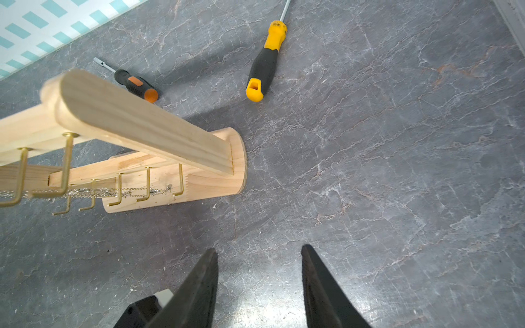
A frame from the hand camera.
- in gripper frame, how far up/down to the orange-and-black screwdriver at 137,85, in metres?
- up: 0.053 metres
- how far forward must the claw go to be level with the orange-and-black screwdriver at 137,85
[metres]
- approximately 0.258 metres
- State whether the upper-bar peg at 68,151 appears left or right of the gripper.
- left
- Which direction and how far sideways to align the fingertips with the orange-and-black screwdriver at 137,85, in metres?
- left: 0.202 metres
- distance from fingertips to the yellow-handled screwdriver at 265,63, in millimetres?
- approximately 233 millimetres
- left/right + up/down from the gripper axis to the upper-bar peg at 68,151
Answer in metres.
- left: 0.109 metres; up: 0.045 metres
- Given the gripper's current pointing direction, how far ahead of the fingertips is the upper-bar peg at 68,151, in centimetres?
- approximately 3.2 centimetres
